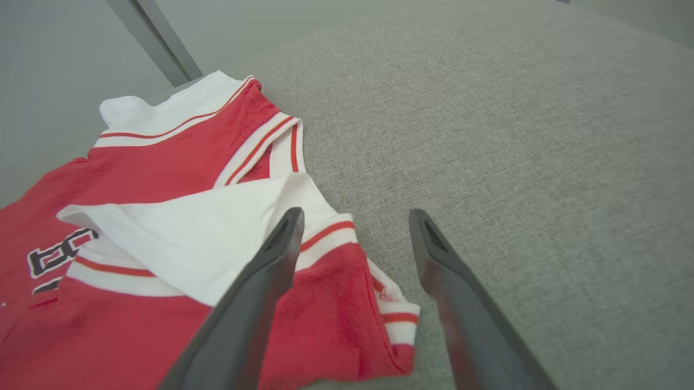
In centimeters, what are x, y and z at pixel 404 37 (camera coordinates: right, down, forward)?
(5.5, -14.8, 25.1)

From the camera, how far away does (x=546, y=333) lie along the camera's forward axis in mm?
90

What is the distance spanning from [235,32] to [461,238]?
0.657 metres

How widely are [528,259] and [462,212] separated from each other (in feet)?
0.105

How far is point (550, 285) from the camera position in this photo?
0.320ft

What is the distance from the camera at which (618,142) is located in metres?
0.125

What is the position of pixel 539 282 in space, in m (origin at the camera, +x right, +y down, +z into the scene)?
(0.073, 0.034, 0.099)

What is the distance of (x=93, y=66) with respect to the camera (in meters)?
0.543

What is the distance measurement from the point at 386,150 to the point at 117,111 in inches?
10.14

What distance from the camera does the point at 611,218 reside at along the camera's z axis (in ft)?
0.342

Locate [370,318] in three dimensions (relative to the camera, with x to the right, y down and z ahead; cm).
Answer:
(0.9, 4.5, 9.7)

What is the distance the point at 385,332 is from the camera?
0.311 ft

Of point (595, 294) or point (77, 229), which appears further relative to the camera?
point (77, 229)

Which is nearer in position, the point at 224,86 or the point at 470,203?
the point at 470,203

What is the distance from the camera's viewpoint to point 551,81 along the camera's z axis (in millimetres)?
168

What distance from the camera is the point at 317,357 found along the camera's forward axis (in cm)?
9.7

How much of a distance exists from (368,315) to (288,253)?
39 millimetres

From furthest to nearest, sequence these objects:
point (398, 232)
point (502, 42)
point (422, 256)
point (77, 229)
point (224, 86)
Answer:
1. point (224, 86)
2. point (502, 42)
3. point (77, 229)
4. point (398, 232)
5. point (422, 256)

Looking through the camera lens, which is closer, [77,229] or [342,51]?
[77,229]

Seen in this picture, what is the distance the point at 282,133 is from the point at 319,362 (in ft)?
0.460

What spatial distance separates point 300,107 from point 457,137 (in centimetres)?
11.9

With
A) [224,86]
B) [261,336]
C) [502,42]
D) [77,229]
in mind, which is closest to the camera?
[261,336]

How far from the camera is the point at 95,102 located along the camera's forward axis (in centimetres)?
58.8
